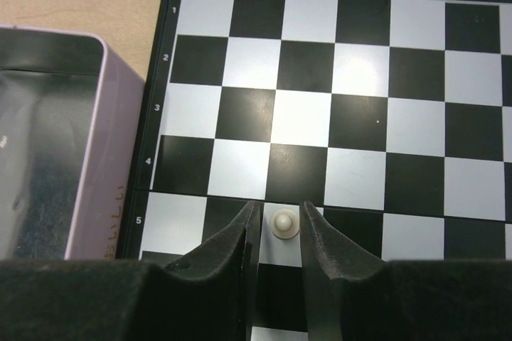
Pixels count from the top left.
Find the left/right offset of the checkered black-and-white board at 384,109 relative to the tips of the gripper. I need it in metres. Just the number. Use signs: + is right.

0.058

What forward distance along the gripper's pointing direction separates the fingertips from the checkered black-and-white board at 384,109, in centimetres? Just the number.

5.4

